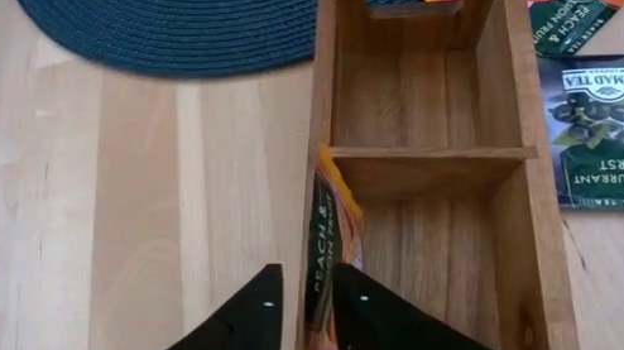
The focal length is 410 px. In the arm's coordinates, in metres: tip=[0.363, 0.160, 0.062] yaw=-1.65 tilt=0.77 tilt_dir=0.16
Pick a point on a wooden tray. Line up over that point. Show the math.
Wooden tray: at (427, 118)
Going straight down, the gripper lands at: (311, 282)
Offset right in the picture: about 0.049 m
Offset up in the picture: about 0.087 m
Picture right, in the arm's axes = (cos(yaw), sin(yaw)) = (cos(-1.65), sin(-1.65)) = (-0.079, -0.997)
Picture up, in the arm's axes = (-sin(yaw), cos(yaw)) = (0.997, -0.079)
Move = offset right * picture right + offset up * picture up = 0.049 * (-0.079, -0.997) + 0.087 * (0.997, -0.079) = (0.083, -0.056) m
Target = tip + move = (0.363, 0.160) + (0.083, -0.056) = (0.446, 0.104) m
Distance to move = sqrt(0.083^2 + (-0.056)^2) = 0.100 m
Lined up before the move (within 0.02 m)? 0.100 >= 0.02, so no
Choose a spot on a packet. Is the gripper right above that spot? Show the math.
Packet: at (606, 92)
Going straight down, the gripper lands at: (311, 282)
Offset right in the picture: about 0.125 m
Offset up in the picture: about 0.091 m
Picture right, in the arm's axes = (cos(yaw), sin(yaw)) = (cos(-1.65), sin(-1.65)) = (-0.079, -0.997)
Picture up, in the arm's axes = (-sin(yaw), cos(yaw)) = (0.997, -0.079)
Move = offset right * picture right + offset up * picture up = 0.125 * (-0.079, -0.997) + 0.091 * (0.997, -0.079) = (0.081, -0.132) m
Target = tip + move = (0.363, 0.160) + (0.081, -0.132) = (0.444, 0.028) m
Distance to move = sqrt(0.081^2 + (-0.132)^2) = 0.155 m
Lined up (within 0.02 m)? 0.155 >= 0.02, so no
